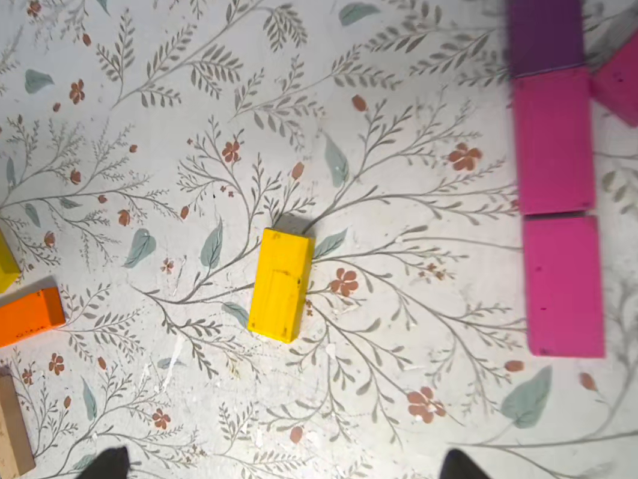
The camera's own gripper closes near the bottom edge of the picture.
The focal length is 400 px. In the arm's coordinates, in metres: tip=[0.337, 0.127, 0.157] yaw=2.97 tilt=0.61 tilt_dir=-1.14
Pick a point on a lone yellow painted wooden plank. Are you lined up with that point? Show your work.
Lone yellow painted wooden plank: pixel (282, 285)
Where the gripper would land if lowered straight down: (381, 347)
Offset right in the picture: about -0.055 m
Offset up in the picture: about 0.032 m
Picture right, in the arm's axes = (cos(yaw), sin(yaw)) = (cos(2.97), sin(2.97)) = (-0.985, 0.171)
Picture up, in the arm's axes = (-sin(yaw), cos(yaw)) = (-0.171, -0.985)
Move = offset right * picture right + offset up * picture up = -0.055 * (-0.985, 0.171) + 0.032 * (-0.171, -0.985) = (0.049, -0.041) m
New position = tip + move = (0.337, 0.127) + (0.049, -0.041) = (0.386, 0.086) m
Distance to move = sqrt(0.049^2 + (-0.041)^2) = 0.064 m
Lined up (within 0.02 m)? 0.064 >= 0.02, so no
